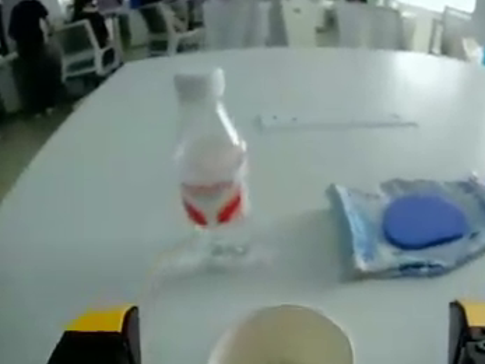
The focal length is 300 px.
1. Do you know how wide the plastic bottle is in centimetres? Format: JSON
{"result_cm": 4.9}
2. Let me know the depth of the blue disc. [centimetres] Format: JSON
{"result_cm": 29.9}
3. Estimate depth: the plastic bottle. [centimetres] Format: JSON
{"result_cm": 19.3}
